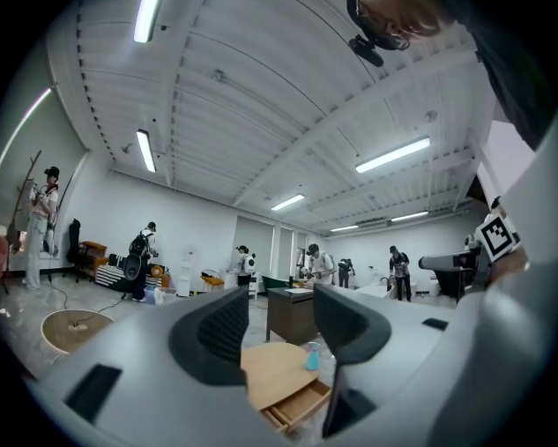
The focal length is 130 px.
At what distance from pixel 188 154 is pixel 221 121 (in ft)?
3.606

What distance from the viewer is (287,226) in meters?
5.258

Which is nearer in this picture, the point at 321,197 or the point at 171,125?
the point at 171,125

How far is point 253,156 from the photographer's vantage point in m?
2.155

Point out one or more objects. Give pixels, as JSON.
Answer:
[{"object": "table", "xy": [271, 373]}]

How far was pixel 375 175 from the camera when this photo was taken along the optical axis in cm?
222.1

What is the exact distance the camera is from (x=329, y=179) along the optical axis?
102.35 inches

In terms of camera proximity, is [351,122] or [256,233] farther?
[256,233]

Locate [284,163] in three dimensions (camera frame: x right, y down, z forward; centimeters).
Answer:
(8.4, -96.7, 202.9)

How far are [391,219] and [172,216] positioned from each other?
6450 mm

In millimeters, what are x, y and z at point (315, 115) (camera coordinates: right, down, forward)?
(446, -1342, 1358)

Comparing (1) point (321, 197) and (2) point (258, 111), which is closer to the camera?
(2) point (258, 111)

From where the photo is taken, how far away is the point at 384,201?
10.295ft

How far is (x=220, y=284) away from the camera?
2.870 meters

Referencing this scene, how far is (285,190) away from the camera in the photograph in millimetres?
3208

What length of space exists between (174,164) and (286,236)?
4211 millimetres

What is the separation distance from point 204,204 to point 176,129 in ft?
7.281

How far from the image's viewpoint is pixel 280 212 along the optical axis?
461.3 cm
